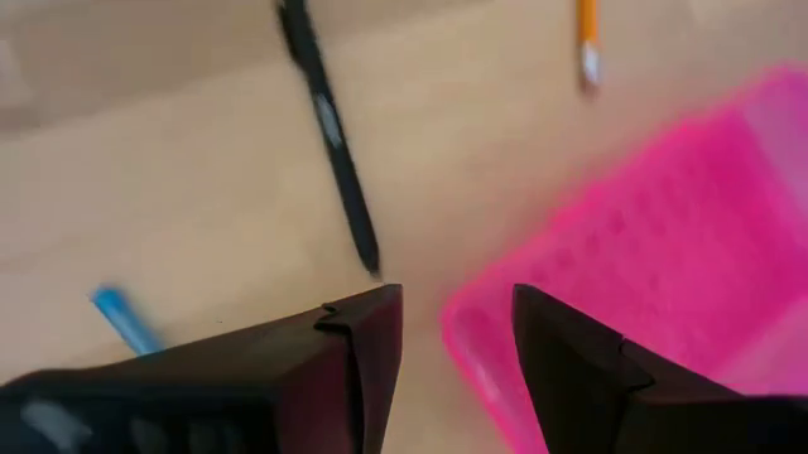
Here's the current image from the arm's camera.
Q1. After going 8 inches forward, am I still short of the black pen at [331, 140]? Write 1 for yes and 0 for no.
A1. 0

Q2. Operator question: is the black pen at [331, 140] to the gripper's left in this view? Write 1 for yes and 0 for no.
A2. 1

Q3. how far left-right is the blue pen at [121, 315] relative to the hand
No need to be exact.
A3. 13 centimetres left

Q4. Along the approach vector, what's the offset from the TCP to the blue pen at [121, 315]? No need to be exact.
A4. about 5 centimetres

